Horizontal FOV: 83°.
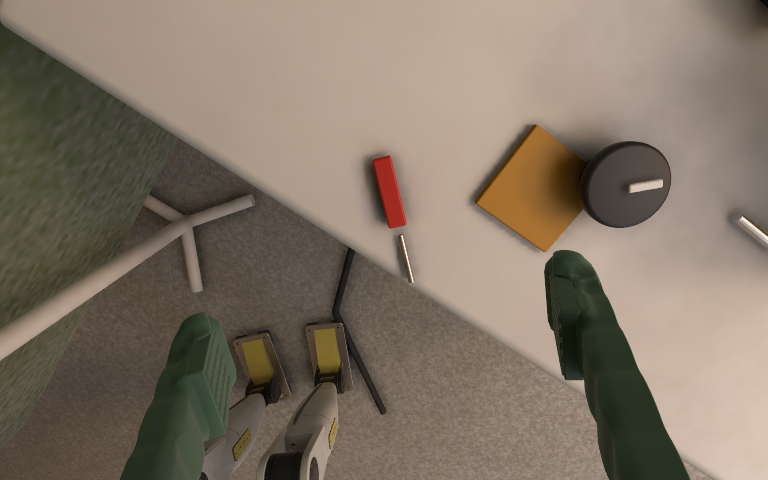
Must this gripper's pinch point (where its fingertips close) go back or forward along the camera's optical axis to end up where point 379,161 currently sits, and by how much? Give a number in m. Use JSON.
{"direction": "forward", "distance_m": 0.181}

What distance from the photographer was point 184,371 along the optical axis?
0.137 metres

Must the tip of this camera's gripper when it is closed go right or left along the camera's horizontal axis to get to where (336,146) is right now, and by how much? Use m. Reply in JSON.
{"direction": "left", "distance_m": 0.040}

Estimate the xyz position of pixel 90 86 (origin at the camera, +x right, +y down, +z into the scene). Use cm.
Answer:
(-36.7, -19.2, 54.7)

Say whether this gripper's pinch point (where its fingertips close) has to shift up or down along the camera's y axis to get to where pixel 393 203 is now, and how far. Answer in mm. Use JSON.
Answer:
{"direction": "up", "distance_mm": 61}

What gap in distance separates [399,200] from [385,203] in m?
0.012

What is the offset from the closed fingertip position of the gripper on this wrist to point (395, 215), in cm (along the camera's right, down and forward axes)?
(1.0, -5.1, 19.4)

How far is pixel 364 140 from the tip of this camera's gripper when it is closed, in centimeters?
22.0

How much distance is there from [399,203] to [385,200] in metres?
0.012

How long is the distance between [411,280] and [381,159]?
11.2 cm

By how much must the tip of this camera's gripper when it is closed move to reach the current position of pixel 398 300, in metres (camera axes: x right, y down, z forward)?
(0.040, 0.136, 1.029)

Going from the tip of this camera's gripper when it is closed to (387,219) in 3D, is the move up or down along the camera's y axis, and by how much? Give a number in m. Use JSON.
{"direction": "up", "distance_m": 0.048}

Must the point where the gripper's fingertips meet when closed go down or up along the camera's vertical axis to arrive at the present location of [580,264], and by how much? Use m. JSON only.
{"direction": "up", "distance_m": 0.022}

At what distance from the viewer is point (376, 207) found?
380 mm

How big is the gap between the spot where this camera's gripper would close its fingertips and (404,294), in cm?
103.1

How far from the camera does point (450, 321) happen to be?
1.224 m

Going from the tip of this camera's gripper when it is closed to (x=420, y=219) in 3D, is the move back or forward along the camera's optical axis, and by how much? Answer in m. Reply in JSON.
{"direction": "forward", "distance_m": 0.210}

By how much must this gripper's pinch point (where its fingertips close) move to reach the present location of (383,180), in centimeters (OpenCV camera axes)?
(-0.1, -8.0, 18.6)

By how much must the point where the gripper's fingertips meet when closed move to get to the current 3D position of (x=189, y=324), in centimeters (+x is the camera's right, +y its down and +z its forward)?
(-7.2, 0.0, -1.3)

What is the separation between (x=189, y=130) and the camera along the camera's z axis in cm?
35.9
